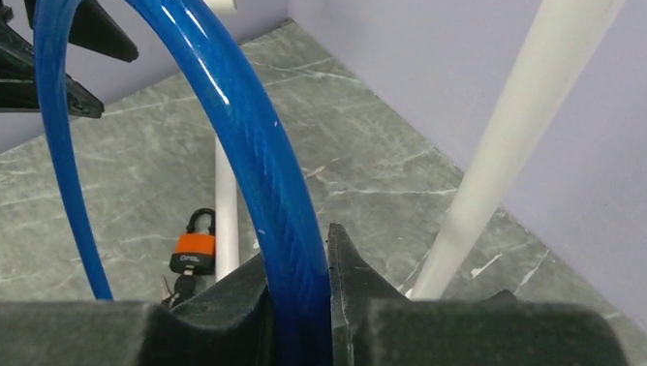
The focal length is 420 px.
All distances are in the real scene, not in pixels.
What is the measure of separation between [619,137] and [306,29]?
0.505m

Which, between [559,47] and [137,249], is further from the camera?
[137,249]

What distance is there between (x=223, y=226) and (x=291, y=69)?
29.7cm

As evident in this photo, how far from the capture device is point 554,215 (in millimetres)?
463

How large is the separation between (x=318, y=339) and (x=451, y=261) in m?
0.237

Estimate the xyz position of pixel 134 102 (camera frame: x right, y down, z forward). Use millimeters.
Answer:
(-281, -120, 624)

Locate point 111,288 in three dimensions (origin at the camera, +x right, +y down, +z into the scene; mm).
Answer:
(-234, 116, 467)

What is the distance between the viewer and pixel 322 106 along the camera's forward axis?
61.4 cm

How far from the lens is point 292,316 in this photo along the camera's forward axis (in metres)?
0.086

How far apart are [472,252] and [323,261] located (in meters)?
0.441

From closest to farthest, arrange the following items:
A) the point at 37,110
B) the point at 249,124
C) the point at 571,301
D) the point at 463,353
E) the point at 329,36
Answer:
the point at 463,353 → the point at 249,124 → the point at 37,110 → the point at 571,301 → the point at 329,36

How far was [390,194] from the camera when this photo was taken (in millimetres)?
532

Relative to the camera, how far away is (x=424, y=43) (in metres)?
0.504

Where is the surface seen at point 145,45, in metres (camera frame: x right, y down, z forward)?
(-0.264, -0.203, 0.623)

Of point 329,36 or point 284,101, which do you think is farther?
point 329,36

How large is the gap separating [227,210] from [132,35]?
31.2 centimetres

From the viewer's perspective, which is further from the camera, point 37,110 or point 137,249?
point 137,249

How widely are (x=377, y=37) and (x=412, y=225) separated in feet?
0.855

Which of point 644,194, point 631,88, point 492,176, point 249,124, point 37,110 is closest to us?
point 249,124

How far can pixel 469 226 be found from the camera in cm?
26.1

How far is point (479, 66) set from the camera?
451 mm

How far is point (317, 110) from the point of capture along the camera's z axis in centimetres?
61.1

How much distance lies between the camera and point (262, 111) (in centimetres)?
7.9
